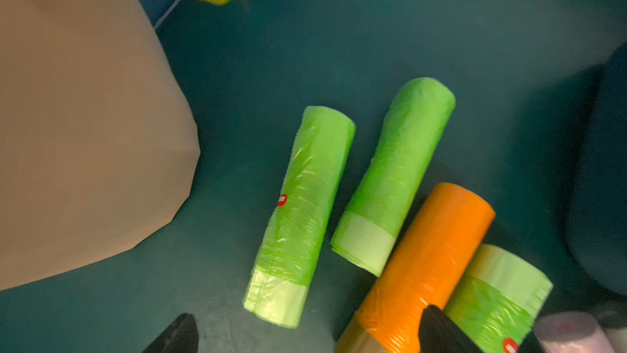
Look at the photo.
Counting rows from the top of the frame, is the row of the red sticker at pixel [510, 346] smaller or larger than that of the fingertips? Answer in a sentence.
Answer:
The row number is larger for the red sticker at pixel [510, 346].
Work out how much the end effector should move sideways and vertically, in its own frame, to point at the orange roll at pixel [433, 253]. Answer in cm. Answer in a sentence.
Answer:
To center the orange roll at pixel [433, 253] on the tool axis, the gripper moves 9.0 centimetres to the right and 4.7 centimetres down.
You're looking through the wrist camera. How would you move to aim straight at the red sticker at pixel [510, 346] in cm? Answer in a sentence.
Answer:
You point straight at the red sticker at pixel [510, 346] after moving 13.1 centimetres to the right and 8.3 centimetres down.
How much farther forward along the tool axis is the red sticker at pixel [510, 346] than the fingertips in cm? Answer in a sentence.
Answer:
The remaining forward travel before the fingers are even with the red sticker at pixel [510, 346] is 3.8 centimetres.
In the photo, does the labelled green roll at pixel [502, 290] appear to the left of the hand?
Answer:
No
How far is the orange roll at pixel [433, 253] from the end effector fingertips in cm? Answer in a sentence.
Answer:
The orange roll at pixel [433, 253] is located 12.6 centimetres from the end effector's fingertips.
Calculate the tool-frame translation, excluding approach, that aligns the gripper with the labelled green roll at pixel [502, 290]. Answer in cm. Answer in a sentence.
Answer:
To line the gripper up with the labelled green roll at pixel [502, 290] in its own frame, it should move 12.9 centimetres to the right and 5.8 centimetres down.
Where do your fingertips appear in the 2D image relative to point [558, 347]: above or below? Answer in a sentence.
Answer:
The fingertips appear above point [558, 347] in the 2D image.
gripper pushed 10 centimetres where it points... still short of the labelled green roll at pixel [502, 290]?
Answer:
No
